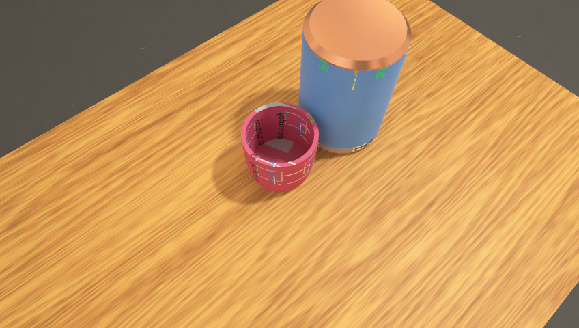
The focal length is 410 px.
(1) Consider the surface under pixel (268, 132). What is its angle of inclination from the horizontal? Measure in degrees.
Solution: 84
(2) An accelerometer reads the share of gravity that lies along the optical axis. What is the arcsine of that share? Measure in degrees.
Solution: 60
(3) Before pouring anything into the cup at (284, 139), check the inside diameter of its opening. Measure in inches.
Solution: 2.0
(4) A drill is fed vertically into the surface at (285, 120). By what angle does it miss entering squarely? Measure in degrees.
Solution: 88
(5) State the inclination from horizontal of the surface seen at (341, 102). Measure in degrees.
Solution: 90
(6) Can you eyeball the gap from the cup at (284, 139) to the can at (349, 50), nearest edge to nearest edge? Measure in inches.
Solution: 0.2
